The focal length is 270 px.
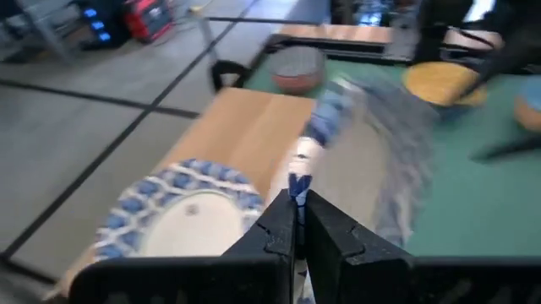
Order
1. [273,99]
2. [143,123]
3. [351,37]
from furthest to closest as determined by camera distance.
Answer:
[143,123] → [351,37] → [273,99]

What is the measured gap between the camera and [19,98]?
265.6 centimetres

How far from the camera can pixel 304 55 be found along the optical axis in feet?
2.02

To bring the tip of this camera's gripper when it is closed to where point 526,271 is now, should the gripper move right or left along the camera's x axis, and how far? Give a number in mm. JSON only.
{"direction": "right", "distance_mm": 23}

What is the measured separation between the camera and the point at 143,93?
2399 millimetres

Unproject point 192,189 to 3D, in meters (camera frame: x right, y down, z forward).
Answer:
(-0.108, 0.047, 0.366)

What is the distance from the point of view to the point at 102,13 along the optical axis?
294.3 centimetres

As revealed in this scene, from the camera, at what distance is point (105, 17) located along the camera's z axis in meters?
2.98

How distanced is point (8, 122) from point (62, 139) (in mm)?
749

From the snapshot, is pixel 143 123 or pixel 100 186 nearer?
pixel 100 186

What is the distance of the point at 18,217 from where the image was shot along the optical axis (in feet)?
5.26

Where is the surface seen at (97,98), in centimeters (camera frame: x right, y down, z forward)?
(-158.9, -51.1, 245.8)

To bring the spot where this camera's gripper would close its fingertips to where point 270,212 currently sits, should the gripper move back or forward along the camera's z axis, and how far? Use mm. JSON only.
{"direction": "back", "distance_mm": 27}

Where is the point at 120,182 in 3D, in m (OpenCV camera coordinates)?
(-0.945, 0.174, 1.685)

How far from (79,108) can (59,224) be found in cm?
126.8

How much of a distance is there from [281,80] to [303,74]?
0.05 m

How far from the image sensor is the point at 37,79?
2895 mm

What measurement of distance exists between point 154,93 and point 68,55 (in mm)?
1685

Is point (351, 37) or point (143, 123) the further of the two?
point (143, 123)

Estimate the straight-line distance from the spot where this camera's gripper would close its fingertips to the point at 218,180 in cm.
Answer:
25.2

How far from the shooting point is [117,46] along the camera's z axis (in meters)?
3.23

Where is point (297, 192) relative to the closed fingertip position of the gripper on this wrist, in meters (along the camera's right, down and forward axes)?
(-0.002, -0.006, -0.015)

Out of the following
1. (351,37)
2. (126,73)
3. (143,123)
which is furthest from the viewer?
(126,73)

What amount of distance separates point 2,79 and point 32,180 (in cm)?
207.0

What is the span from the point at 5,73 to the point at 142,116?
2.32 metres

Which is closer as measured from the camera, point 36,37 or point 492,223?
point 492,223

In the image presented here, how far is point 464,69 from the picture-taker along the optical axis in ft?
1.61
